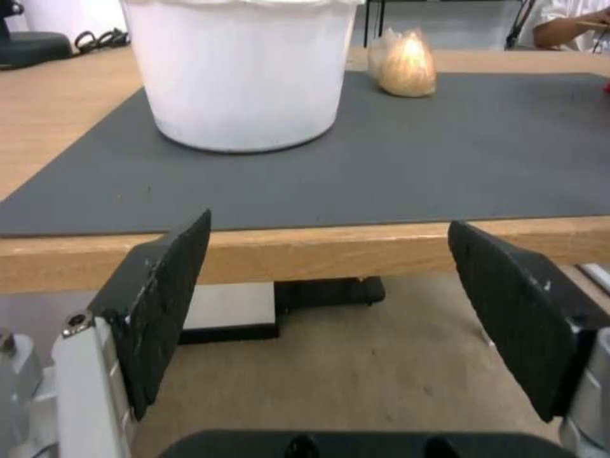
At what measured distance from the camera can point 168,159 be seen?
26.7 cm

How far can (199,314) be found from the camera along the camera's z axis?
3.669 feet

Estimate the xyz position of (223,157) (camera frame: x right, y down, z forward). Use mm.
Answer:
(-72, -48, 273)

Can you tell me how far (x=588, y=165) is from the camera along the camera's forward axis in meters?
0.291

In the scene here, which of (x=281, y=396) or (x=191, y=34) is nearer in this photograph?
(x=191, y=34)

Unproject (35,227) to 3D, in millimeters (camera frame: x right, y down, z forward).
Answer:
(-169, -1, 191)

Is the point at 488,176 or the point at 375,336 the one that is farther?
the point at 375,336

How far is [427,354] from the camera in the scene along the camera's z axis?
3.642 feet

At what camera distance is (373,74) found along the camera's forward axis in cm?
44.7

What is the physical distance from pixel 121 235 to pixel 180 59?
0.111 meters

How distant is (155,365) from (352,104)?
1.195 feet

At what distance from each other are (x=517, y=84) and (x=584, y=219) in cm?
38.4

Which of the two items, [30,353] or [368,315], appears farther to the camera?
[368,315]

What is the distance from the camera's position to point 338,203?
225 mm

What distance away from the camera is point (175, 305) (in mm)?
100

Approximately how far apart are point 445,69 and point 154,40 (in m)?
0.550

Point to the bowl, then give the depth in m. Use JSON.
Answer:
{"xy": [237, 69], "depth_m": 0.235}

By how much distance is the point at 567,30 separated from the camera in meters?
1.622
